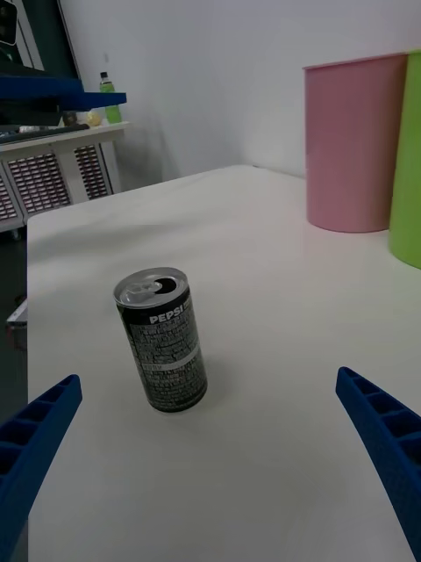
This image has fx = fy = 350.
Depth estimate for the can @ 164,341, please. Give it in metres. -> Around 0.229 metres.
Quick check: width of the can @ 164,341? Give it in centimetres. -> The can @ 164,341: about 4.7 centimetres.
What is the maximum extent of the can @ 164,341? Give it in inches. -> About 4.4 inches.
